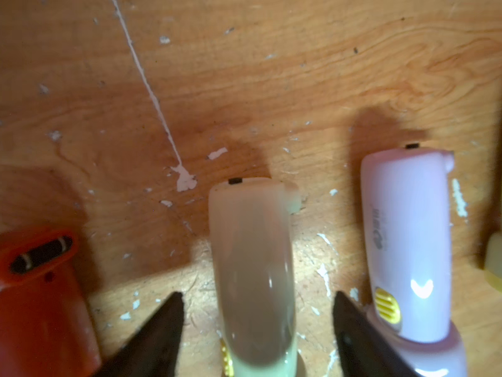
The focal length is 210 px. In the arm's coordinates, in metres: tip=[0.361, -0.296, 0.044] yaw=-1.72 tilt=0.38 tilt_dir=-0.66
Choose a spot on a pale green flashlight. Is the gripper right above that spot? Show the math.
Pale green flashlight: pixel (250, 254)
Where the gripper would land: (256, 301)
Offset right in the picture ≈ -0.004 m
Offset up in the picture ≈ 0.026 m
Picture right, in the arm's axes = (cos(yaw), sin(yaw)) = (cos(-1.72), sin(-1.72)) = (-0.149, -0.989)
Picture up, in the arm's axes = (-sin(yaw), cos(yaw)) = (0.989, -0.149)
Move = offset right * picture right + offset up * picture up = -0.004 * (-0.149, -0.989) + 0.026 * (0.989, -0.149) = (0.026, 0.000) m
Goal = tip + move = (0.361, -0.296) + (0.026, 0.000) = (0.387, -0.296) m
Length of the move = sqrt(0.026^2 + 0.000^2) = 0.026 m
Lined up (within 0.02 m)? 0.026 >= 0.02, so no
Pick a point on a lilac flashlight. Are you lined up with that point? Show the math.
Lilac flashlight: pixel (408, 244)
Where the gripper would land: (256, 301)
Offset right in the picture ≈ 0.073 m
Offset up in the picture ≈ 0.022 m
Picture right, in the arm's axes = (cos(yaw), sin(yaw)) = (cos(-1.72), sin(-1.72)) = (-0.149, -0.989)
Picture up, in the arm's axes = (-sin(yaw), cos(yaw)) = (0.989, -0.149)
Move = offset right * picture right + offset up * picture up = 0.073 * (-0.149, -0.989) + 0.022 * (0.989, -0.149) = (0.011, -0.075) m
Goal = tip + move = (0.361, -0.296) + (0.011, -0.075) = (0.372, -0.371) m
Length of the move = sqrt(0.011^2 + (-0.075)^2) = 0.076 m
Lined up (within 0.02 m)? 0.076 >= 0.02, so no
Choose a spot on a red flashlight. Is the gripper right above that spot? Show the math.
Red flashlight: pixel (17, 294)
Where the gripper would land: (256, 301)
Offset right in the picture ≈ -0.085 m
Offset up in the picture ≈ 0.018 m
Picture right, in the arm's axes = (cos(yaw), sin(yaw)) = (cos(-1.72), sin(-1.72)) = (-0.149, -0.989)
Picture up, in the arm's axes = (-sin(yaw), cos(yaw)) = (0.989, -0.149)
Move = offset right * picture right + offset up * picture up = -0.085 * (-0.149, -0.989) + 0.018 * (0.989, -0.149) = (0.030, 0.081) m
Goal = tip + move = (0.361, -0.296) + (0.030, 0.081) = (0.391, -0.215) m
Length of the move = sqrt(0.030^2 + 0.081^2) = 0.086 m
Lined up (within 0.02 m)? 0.086 >= 0.02, so no
